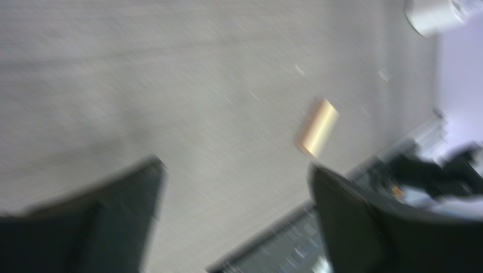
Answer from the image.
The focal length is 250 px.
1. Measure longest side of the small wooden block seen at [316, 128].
~7.7 centimeters
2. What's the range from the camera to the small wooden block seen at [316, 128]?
~32.5 centimeters
